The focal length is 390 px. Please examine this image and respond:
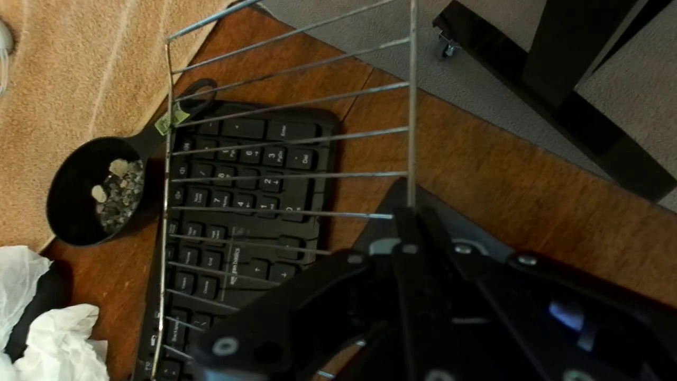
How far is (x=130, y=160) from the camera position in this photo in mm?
330

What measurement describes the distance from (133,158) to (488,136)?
0.283 meters

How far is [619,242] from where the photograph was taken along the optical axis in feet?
0.752

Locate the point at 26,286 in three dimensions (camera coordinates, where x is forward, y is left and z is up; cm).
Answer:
(33.8, 27.4, -8.2)

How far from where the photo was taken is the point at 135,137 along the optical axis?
1.058 feet

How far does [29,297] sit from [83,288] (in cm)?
3.9

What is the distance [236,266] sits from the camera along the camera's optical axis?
0.940 ft

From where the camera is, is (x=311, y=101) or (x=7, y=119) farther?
(x=7, y=119)

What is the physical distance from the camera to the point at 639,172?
2.512ft

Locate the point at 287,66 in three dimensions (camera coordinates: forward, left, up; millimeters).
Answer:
(313, 43, 102)

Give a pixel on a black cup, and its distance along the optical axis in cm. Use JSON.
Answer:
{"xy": [95, 190], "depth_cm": 33.4}

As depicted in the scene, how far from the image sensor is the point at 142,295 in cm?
33.5

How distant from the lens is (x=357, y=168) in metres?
0.287

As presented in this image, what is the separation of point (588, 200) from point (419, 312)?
20.0cm

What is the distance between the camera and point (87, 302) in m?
0.353

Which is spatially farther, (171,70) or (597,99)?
(597,99)

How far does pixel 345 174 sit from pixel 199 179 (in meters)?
0.113

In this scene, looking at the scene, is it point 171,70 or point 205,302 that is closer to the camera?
point 205,302
